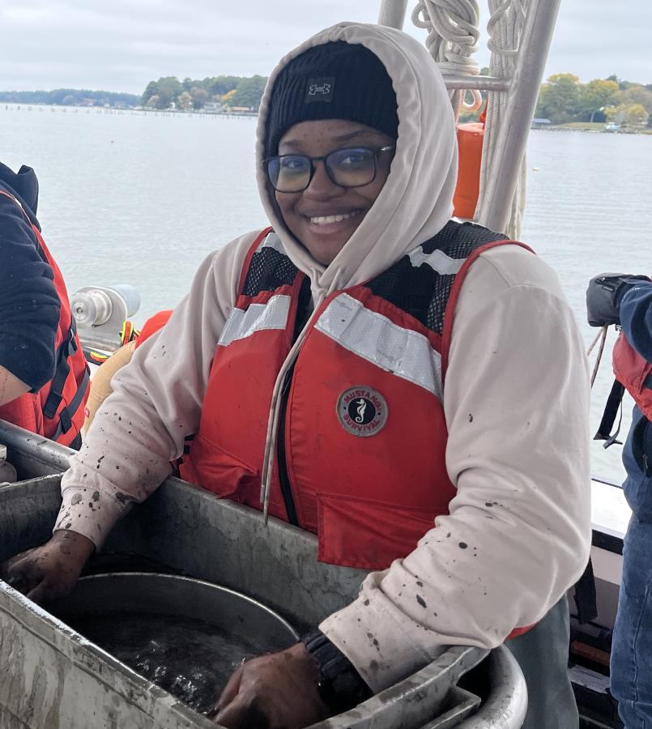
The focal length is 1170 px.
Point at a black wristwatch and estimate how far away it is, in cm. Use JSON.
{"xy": [334, 674], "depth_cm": 101.9}
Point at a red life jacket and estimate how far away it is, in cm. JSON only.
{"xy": [340, 398], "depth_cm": 119.3}
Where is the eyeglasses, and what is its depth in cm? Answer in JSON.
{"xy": [334, 164], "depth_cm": 125.2}
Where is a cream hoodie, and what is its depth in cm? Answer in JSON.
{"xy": [483, 407], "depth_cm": 108.8}
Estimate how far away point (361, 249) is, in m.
1.251
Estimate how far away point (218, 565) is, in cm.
129.2
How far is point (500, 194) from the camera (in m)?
1.852
